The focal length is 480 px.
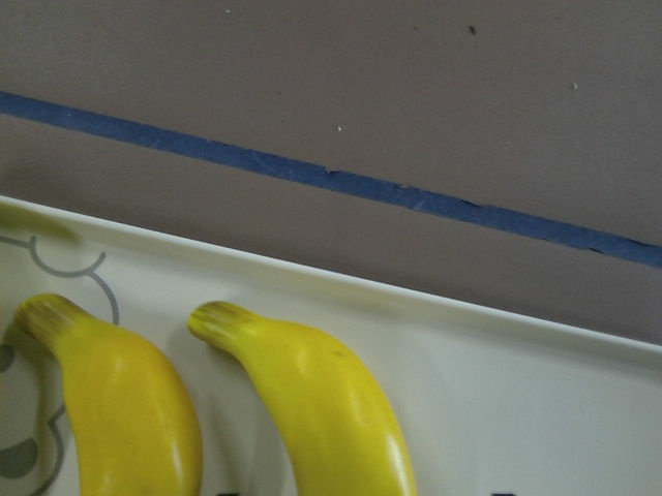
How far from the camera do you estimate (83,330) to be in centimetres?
16.8

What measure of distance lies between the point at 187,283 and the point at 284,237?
4.4cm

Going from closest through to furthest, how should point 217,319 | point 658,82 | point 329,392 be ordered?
1. point 329,392
2. point 217,319
3. point 658,82

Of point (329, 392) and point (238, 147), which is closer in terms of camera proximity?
point (329, 392)

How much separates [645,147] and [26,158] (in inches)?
10.72

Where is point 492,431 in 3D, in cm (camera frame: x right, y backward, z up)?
(6.3, -18.7, -7.0)

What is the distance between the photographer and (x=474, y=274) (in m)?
0.202

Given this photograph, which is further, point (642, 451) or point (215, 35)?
point (215, 35)

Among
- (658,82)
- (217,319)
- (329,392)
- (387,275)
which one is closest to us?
(329,392)

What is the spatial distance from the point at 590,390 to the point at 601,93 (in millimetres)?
133

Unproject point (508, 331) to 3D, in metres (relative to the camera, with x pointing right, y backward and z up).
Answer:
(0.071, -0.193, -0.032)

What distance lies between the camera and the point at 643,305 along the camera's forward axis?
20.2 centimetres

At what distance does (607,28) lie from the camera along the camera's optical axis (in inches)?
8.98

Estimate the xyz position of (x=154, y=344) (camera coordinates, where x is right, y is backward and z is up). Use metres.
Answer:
(-0.069, -0.189, -0.037)

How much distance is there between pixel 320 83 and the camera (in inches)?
8.52

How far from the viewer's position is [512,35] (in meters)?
0.225

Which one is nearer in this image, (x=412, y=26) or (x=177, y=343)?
(x=177, y=343)

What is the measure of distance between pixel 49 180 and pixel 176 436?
0.123m

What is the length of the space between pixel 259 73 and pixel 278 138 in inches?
1.28

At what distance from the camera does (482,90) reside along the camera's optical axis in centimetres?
21.9

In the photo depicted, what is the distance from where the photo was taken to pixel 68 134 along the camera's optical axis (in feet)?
0.678

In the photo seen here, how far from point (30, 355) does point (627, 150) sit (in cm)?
26.6

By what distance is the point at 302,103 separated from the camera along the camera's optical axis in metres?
0.214
